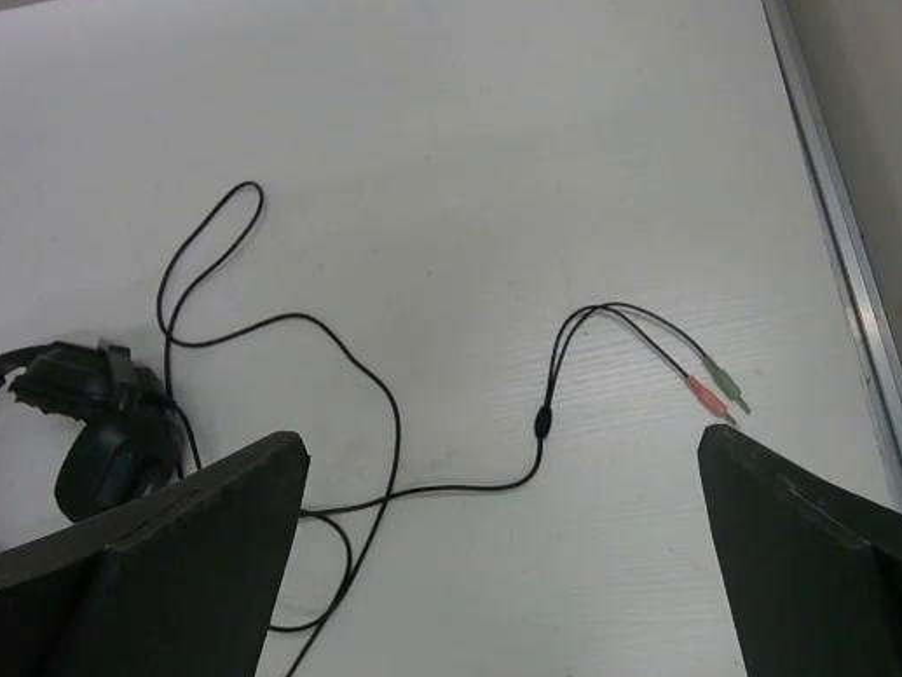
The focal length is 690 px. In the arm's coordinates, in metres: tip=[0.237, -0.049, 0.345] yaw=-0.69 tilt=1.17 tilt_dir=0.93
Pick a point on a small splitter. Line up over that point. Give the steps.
Small splitter: at (541, 426)
Going straight down, the gripper lands at: (579, 521)
Gap right in the picture ≈ -0.024 m
Gap up in the picture ≈ 0.063 m
Picture right, in the arm's axes = (cos(yaw), sin(yaw)) = (cos(-0.69), sin(-0.69)) = (0.771, -0.637)
Picture up, in the arm's axes = (-sin(yaw), cos(yaw)) = (0.637, 0.771)
Move = gap right * picture right + gap up * picture up = -0.024 * (0.771, -0.637) + 0.063 * (0.637, 0.771) = (0.022, 0.064) m
Target = tip + move = (0.237, -0.049) + (0.022, 0.064) = (0.259, 0.015) m
Distance to move = sqrt(0.022^2 + 0.064^2) = 0.068 m
Lined up to begin with (within 0.02 m)? 0.068 >= 0.02, so no
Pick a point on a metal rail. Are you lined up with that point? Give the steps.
Metal rail: at (854, 276)
Going straight down, the gripper lands at: (579, 521)
Gap right in the picture ≈ 0.197 m
Gap up in the picture ≈ 0.164 m
Picture right, in the arm's axes = (cos(yaw), sin(yaw)) = (cos(-0.69), sin(-0.69)) = (0.771, -0.637)
Picture up, in the arm's axes = (-sin(yaw), cos(yaw)) = (0.637, 0.771)
Move = gap right * picture right + gap up * picture up = 0.197 * (0.771, -0.637) + 0.164 * (0.637, 0.771) = (0.256, 0.001) m
Target = tip + move = (0.237, -0.049) + (0.256, 0.001) = (0.493, -0.048) m
Distance to move = sqrt(0.256^2 + 0.001^2) = 0.256 m
Lined up (within 0.02 m)? 0.256 >= 0.02, so no
